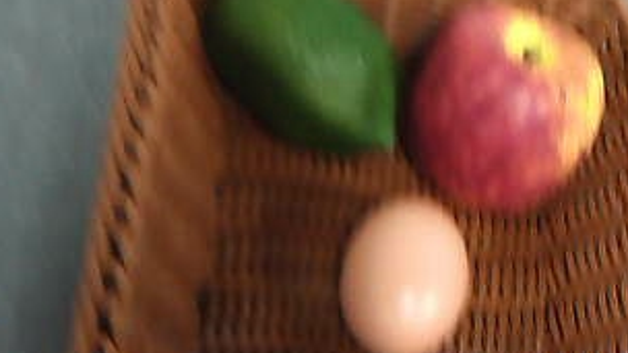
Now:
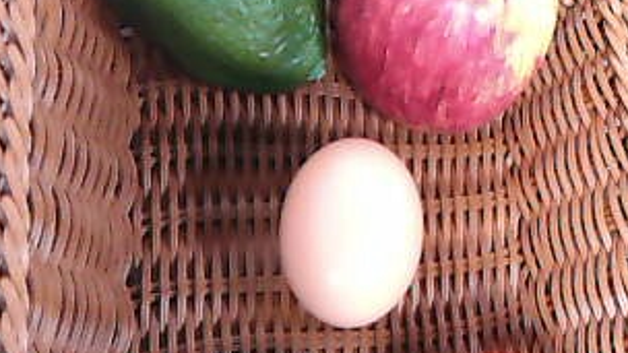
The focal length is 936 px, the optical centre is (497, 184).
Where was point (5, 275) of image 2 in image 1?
[117, 258]
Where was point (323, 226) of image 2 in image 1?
[383, 265]
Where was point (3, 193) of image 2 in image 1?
[125, 192]
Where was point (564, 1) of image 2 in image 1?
[606, 112]
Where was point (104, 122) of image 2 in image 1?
[200, 161]
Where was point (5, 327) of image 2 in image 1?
[111, 301]
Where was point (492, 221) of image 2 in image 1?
[523, 296]
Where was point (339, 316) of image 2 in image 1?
[388, 349]
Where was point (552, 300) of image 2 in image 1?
out of view
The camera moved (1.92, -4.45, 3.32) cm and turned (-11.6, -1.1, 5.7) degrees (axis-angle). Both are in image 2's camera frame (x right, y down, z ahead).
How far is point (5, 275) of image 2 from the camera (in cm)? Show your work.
Match in image 1: (117, 258)
Lens distortion: small
With the camera's turn undone = (117, 258) rotated by (11.6, 1.1, -5.7) degrees = (137, 105)
Disparity in y = 105 - 275 = -170 px
Pixels from centre = 105 - 184 = -79 px
Depth = (focal length × move down - pixels from centre × move ahead) / disparity = (936 × (-4.45) - (-79) × 3.32) / (-170) = (-4165.2 - (-262.28)) / (-170) = -3902.92 / (-170) = 23.0 cm
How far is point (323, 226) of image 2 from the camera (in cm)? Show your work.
Match in image 1: (383, 265)
Lens distortion: small
With the camera's turn undone = (383, 265) rotated by (11.6, 1.1, -5.7) degrees = (400, 85)
Disparity in y = 85 - 226 = -141 px
Pixels from centre = 85 - 184 = -99 px
Depth = (focal length × move down - pixels from centre × move ahead) / disparity = (936 × (-4.45) - (-99) × 3.32) / (-141) = (-4165.2 - (-328.68)) / (-141) = -3836.52 / (-141) = 27.2 cm
